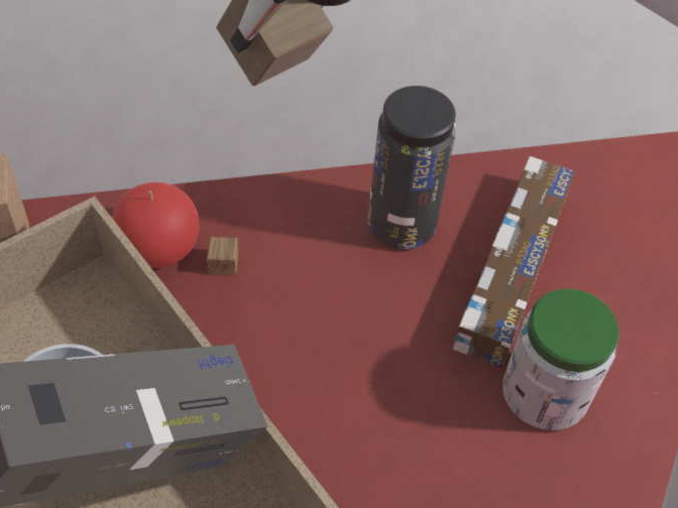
- dist the box seen at column 99, row 422 to the jar seen at column 411, row 165?
- 0.338 metres
- What depth does the camera see the block seen at column 222, row 256 at?
- 0.896 metres
- Range to the jar seen at column 411, row 165?
- 0.841 metres
- What's the z-distance of point column 398, row 178 from the camera?
- 0.859 metres
- I'd like the distance from the camera to the box seen at column 99, row 422.
- 0.648 metres
